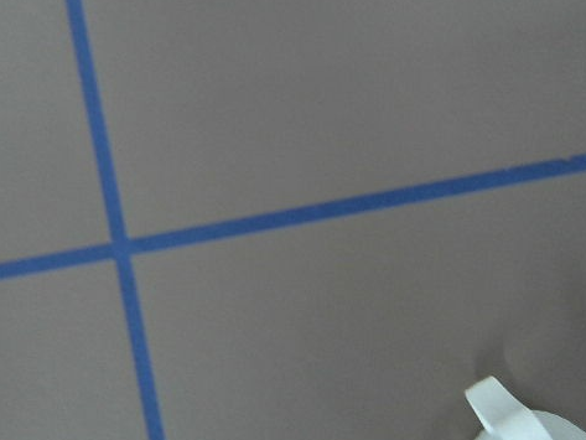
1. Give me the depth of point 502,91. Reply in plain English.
The depth of point 502,91 is 0.34 meters.
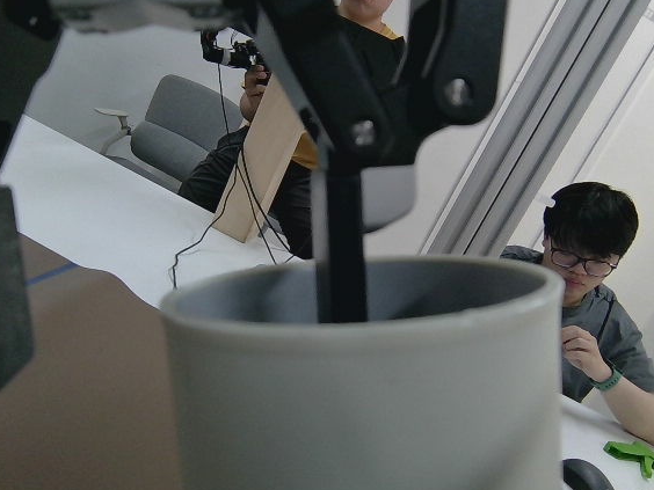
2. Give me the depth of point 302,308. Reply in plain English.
The depth of point 302,308 is 0.17 meters.
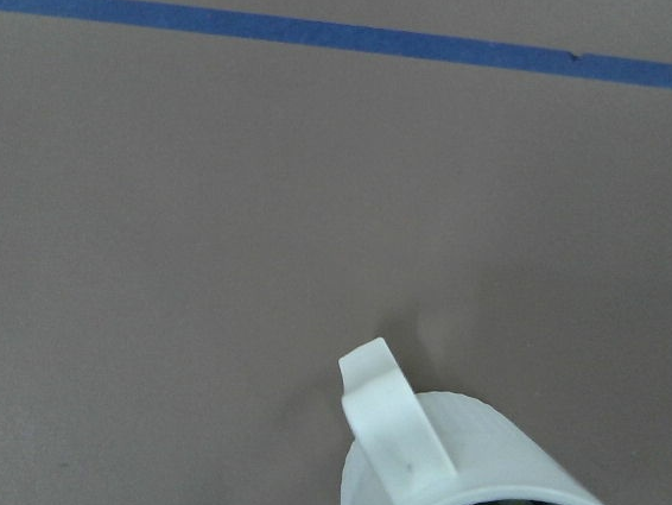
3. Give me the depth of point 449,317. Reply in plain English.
The depth of point 449,317 is 0.22 meters.
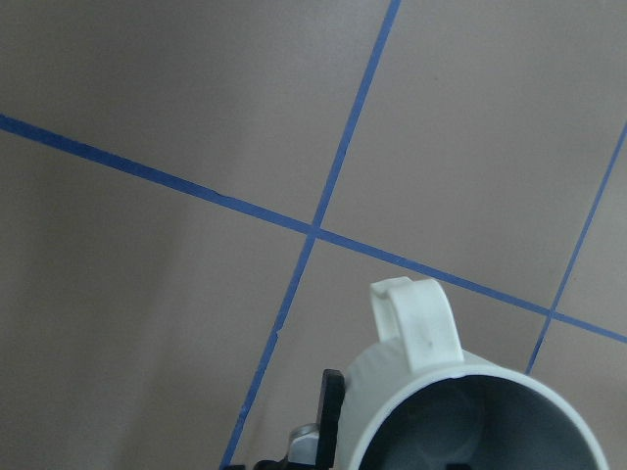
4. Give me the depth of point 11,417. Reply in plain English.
The depth of point 11,417 is 0.35 meters.
